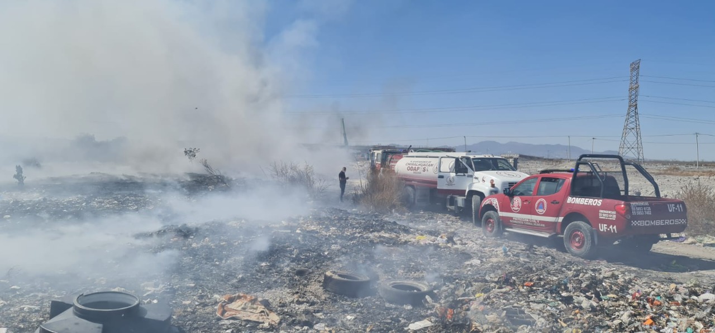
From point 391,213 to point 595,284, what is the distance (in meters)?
9.90

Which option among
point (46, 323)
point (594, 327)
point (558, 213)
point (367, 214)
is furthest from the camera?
point (367, 214)

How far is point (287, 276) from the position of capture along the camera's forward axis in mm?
7500

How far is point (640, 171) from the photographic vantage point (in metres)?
9.19

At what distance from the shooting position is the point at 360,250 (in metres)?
9.25

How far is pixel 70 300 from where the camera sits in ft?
16.0

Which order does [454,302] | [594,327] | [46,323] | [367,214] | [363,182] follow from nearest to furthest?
[46,323]
[594,327]
[454,302]
[367,214]
[363,182]

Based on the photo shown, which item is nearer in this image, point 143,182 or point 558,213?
point 558,213

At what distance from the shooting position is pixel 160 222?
12250 millimetres

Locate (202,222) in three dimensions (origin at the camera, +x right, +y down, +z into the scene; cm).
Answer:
(-427, 154, 1233)

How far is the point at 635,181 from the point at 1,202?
30.3 metres

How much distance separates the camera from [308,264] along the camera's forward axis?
8.24 metres

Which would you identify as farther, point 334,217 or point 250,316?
point 334,217

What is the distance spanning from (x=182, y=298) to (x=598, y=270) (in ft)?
21.7

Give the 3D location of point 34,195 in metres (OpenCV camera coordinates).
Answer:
(-12.12, 1.09, 16.80)

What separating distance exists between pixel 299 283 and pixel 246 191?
11790 mm

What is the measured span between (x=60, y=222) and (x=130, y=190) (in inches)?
278

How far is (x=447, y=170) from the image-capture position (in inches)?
626

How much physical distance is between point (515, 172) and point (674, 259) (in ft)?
19.2

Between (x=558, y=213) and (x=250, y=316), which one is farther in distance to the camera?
(x=558, y=213)

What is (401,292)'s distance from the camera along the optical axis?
20.7 feet

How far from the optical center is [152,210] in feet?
46.5

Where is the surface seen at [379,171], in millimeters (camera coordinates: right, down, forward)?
(866, 197, 17578)
